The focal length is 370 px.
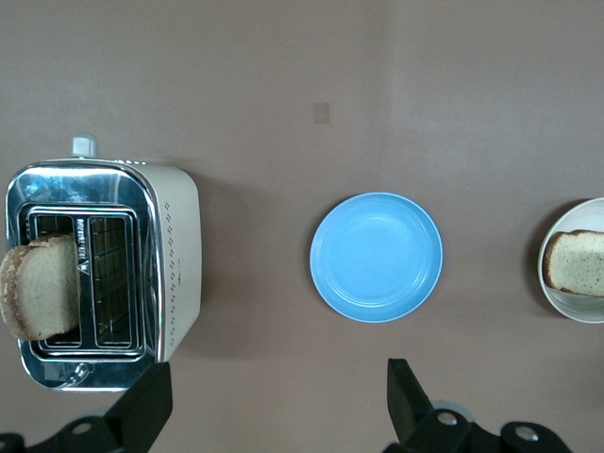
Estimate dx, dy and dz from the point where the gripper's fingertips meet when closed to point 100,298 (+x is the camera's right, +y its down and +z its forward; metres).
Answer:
(-0.209, 0.011, 0.226)

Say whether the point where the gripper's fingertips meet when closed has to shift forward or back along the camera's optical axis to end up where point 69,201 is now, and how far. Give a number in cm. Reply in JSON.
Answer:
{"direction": "forward", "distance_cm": 19.3}

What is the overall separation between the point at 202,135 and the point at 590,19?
0.581 m

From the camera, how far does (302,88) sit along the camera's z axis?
1.718 ft

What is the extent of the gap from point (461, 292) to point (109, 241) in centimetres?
50.3

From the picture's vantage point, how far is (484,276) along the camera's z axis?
0.576 meters

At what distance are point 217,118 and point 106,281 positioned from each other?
270mm

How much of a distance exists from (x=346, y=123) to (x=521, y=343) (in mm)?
455

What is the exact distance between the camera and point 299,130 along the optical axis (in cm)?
53.3

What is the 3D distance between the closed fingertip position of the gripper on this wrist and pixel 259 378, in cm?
46.5

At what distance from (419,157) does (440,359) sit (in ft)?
1.074

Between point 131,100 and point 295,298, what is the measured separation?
1.238 feet

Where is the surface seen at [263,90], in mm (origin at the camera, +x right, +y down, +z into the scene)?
(-59, -201, 522)

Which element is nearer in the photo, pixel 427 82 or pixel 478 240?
pixel 427 82

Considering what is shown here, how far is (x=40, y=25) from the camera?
50.0 centimetres

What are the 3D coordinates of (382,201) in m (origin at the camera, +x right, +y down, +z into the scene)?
(0.114, -0.043, 0.537)

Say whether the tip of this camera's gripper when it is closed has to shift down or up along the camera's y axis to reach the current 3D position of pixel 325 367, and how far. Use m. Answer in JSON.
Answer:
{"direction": "down", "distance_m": 0.159}

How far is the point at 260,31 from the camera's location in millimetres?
510

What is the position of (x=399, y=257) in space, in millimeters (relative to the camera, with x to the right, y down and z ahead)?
(145, 41, 558)

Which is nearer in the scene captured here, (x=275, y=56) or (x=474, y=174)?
(x=275, y=56)

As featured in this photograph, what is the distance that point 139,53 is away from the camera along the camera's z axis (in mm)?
509

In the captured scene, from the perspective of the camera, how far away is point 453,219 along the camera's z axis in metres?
0.561

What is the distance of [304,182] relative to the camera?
1.787ft

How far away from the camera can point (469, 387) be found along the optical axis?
0.604m
